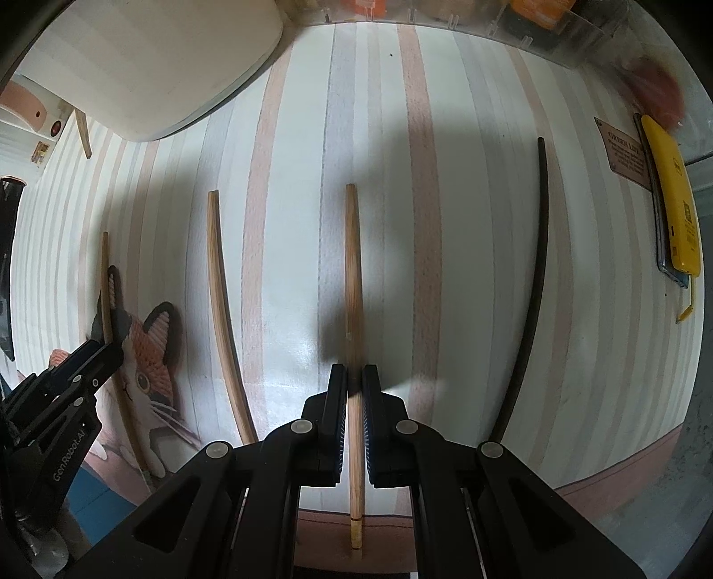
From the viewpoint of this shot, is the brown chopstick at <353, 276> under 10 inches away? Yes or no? Yes.
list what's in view black grippers, light wooden sticks, dark stick, striped table covering, rounded white object, clear bin, yellow item, brown label
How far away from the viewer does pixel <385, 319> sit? 4.6 inches.
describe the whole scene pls A black two-finger gripper is over a table with a striped covering that has a cartoon animal printed on it. Several thin wooden sticks and one dark stick lie roughly lengthwise, with one stick between the fingers. Another black gripper is at the left, and there's a yellow item at the right edge and a clear bin along the top.
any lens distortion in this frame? Yes, it looks like a wide-angle lens, with straight lines bowing and the corners going dark.
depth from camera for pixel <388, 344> 4.6 inches.
